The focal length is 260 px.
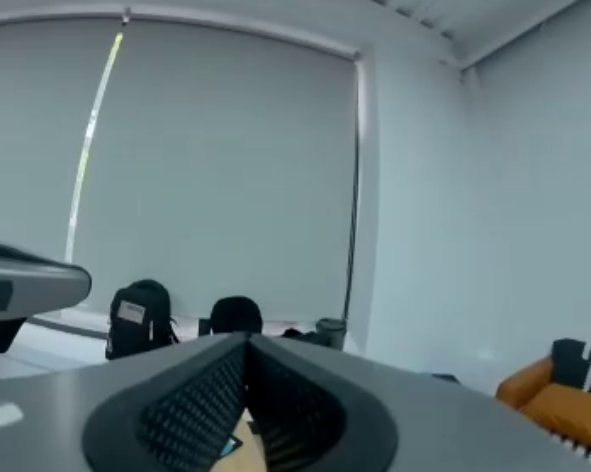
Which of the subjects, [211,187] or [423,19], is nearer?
[211,187]

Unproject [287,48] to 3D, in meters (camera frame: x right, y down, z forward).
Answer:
(-0.013, -1.328, 1.558)

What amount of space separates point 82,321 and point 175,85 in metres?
1.605

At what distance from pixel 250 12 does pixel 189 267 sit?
1.712 meters

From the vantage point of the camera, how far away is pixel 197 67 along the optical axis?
53.38 inches

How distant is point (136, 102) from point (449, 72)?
8.115 feet

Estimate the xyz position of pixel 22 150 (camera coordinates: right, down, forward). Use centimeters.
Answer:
(-166.1, -50.5, 99.0)

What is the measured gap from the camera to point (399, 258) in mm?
1609

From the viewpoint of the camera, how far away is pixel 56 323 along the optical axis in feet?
3.770

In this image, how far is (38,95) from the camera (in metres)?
0.996

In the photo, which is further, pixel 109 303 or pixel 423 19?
pixel 423 19

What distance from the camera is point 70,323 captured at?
1.189 meters

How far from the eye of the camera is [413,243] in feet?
5.402

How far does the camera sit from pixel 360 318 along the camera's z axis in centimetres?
162.5

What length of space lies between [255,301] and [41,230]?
1.386 m

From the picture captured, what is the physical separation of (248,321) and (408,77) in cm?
200.8

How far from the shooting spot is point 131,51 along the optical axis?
119.9 centimetres

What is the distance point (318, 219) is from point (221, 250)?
650 mm

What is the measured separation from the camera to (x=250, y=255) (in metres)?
1.528

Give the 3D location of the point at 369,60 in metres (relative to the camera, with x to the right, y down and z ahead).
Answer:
(0.585, -1.267, 1.641)

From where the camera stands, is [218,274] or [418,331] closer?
[218,274]
